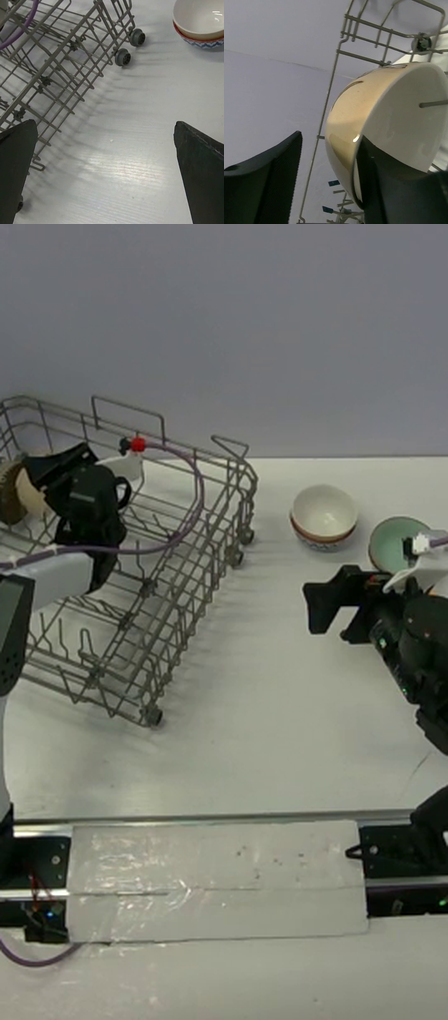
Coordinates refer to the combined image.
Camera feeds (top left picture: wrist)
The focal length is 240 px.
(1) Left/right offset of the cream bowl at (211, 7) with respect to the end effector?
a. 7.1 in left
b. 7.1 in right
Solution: b
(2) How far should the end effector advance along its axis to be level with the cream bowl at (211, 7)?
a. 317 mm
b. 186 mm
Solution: a
